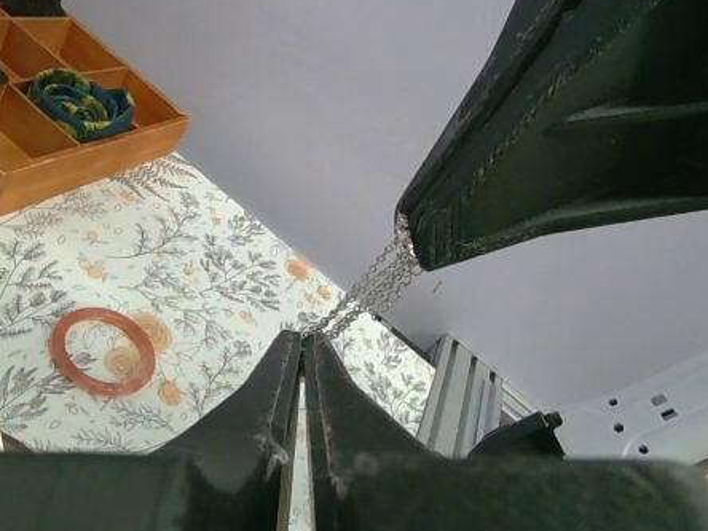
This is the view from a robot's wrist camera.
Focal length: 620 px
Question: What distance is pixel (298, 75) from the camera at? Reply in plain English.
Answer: Pixel (298, 75) sits about 68.7 centimetres away.

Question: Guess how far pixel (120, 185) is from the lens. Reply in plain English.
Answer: The depth is 57.8 centimetres.

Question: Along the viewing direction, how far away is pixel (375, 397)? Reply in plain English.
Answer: That's 59.5 centimetres.

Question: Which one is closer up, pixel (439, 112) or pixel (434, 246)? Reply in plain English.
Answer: Pixel (434, 246), I think.

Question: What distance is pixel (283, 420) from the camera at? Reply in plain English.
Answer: Around 9.2 centimetres.

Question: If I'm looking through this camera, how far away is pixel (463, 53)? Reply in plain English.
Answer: I'd estimate 64.1 centimetres.

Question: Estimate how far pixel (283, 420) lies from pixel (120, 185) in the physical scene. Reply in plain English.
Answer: Close to 54.0 centimetres.

